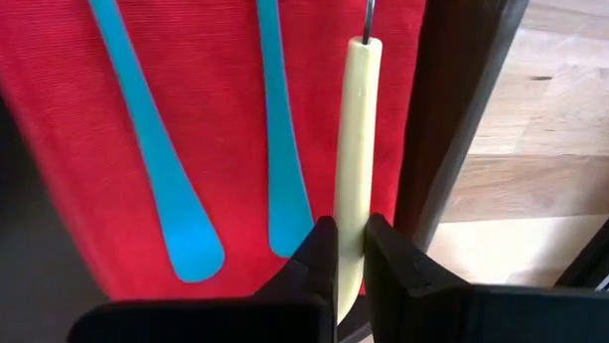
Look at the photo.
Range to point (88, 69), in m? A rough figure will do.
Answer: 0.09 metres.
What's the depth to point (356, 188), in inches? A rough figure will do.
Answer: 4 inches.
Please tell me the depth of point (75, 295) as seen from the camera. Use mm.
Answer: 155 millimetres.
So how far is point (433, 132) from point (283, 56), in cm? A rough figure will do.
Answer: 6 centimetres.
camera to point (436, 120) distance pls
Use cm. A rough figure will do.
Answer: 12 centimetres.
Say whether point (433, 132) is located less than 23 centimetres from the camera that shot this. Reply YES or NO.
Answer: YES.
